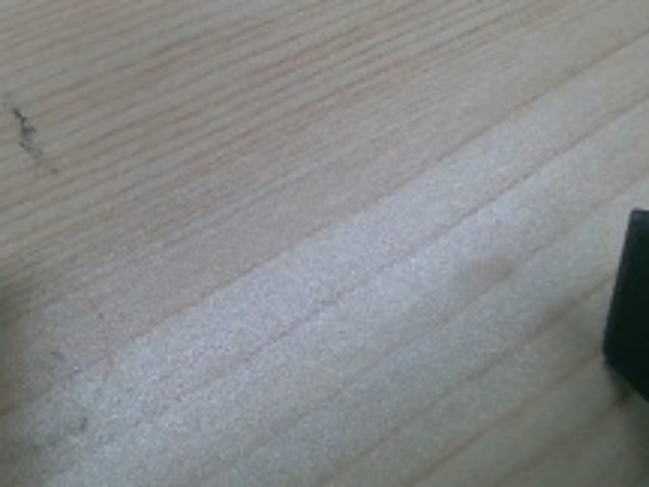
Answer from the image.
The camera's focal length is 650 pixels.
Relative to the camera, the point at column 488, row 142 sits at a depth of 117 mm.
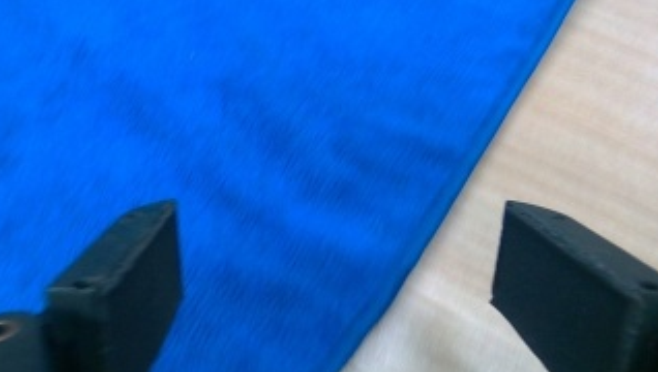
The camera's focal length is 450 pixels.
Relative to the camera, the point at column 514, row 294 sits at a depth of 91 mm.
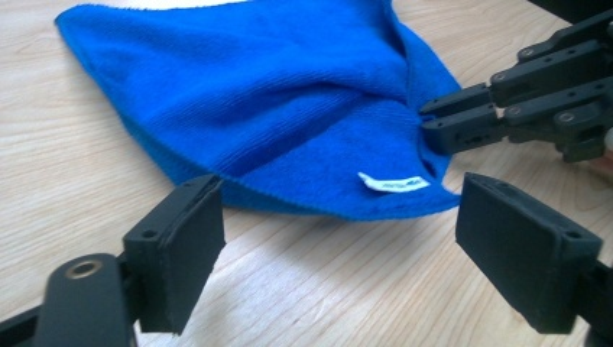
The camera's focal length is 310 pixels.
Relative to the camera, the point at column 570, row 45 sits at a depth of 175 mm.
